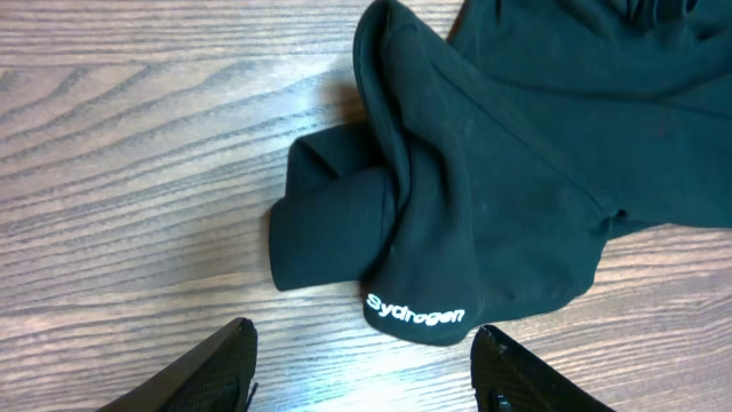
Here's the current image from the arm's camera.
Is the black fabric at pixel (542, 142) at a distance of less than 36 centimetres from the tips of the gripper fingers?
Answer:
yes
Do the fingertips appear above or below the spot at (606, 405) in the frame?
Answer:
above
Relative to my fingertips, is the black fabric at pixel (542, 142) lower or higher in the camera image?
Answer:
higher
